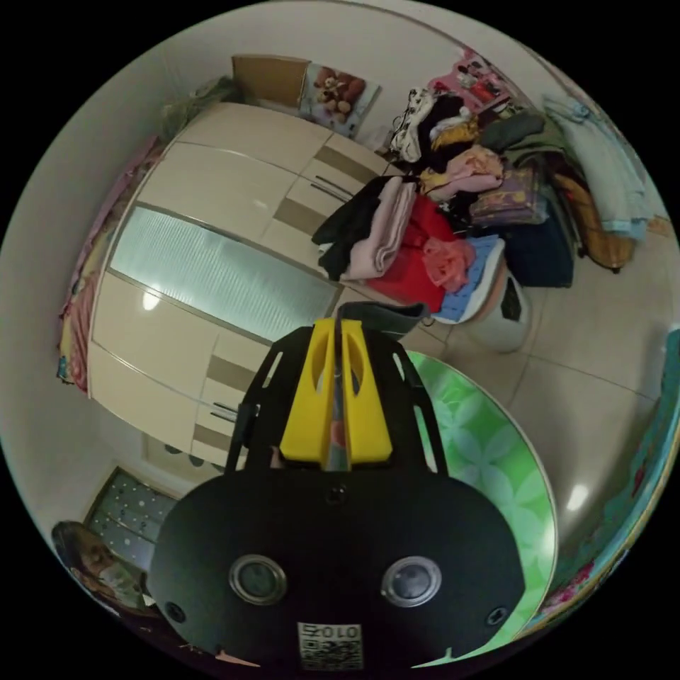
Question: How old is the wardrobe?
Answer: The photo cannot show that.

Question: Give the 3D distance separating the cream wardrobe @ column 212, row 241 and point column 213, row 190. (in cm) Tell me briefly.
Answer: Between the cream wardrobe @ column 212, row 241 and point column 213, row 190, the distance is 29.6 centimetres.

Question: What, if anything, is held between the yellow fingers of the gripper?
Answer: Apparently a dark grey piece of fabric.

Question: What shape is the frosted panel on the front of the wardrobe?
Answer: The frosted panel is a long rectangle, which looks slightly curved through the lens.

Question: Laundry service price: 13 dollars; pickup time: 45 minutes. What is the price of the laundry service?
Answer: 13 dollars.

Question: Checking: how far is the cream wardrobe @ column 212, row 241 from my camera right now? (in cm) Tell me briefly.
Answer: The distance from the camera to the cream wardrobe @ column 212, row 241 is 76.8 centimetres.

